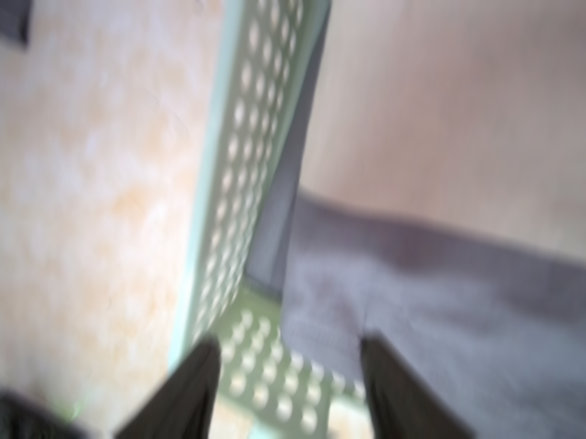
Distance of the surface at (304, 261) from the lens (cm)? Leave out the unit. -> 13.1
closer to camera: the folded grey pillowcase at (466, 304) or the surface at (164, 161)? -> folded grey pillowcase at (466, 304)
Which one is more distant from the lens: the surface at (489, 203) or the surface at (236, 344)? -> surface at (236, 344)
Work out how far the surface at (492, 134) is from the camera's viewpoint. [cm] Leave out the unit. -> 10.3
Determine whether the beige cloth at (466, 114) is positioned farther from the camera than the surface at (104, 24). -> No.
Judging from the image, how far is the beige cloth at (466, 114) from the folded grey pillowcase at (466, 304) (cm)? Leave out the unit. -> 7.9
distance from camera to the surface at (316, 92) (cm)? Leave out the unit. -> 11.7
